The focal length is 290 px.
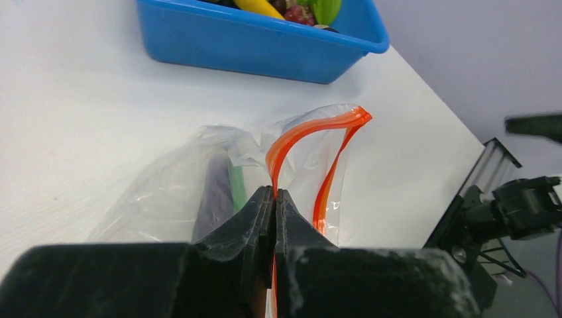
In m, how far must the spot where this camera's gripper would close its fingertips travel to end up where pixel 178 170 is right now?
0.247

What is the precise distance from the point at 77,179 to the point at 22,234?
0.221ft

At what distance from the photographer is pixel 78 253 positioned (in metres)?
0.034

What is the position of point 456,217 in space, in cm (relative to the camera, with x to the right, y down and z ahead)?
(31.3, 10.1, 51.9)

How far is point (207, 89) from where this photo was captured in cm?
43.4

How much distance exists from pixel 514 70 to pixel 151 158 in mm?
743

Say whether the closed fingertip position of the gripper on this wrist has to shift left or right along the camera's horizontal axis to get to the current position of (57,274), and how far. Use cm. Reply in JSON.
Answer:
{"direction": "left", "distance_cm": 2.1}

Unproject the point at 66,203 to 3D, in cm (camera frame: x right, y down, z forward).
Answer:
(-22.8, 4.3, 29.7)

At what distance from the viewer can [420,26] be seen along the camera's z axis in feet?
2.295

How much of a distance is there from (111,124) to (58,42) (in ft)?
0.455

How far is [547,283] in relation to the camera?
0.551 metres

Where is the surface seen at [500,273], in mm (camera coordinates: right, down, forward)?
(386, 198, 508)

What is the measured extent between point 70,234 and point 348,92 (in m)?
0.492

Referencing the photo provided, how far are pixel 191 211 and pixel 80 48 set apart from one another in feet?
0.882

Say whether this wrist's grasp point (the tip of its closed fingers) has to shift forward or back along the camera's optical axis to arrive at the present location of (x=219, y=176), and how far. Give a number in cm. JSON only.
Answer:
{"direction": "forward", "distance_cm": 22.4}

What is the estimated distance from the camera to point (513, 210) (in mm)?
423

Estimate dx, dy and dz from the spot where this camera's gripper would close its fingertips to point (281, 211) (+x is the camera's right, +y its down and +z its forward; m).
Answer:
(0.003, 0.002, -0.041)

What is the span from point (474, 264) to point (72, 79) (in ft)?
2.202

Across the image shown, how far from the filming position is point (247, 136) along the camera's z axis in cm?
41.9

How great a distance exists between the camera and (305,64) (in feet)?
1.542

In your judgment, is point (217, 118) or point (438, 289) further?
point (217, 118)

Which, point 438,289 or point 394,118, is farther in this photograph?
point 394,118

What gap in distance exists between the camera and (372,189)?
18.88 inches

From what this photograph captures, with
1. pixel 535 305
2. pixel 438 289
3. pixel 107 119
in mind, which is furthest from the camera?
pixel 535 305

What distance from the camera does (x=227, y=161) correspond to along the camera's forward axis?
0.386 metres

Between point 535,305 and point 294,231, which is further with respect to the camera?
point 535,305

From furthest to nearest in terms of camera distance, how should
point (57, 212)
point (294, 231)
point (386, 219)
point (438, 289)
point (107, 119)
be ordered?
point (386, 219)
point (107, 119)
point (57, 212)
point (294, 231)
point (438, 289)
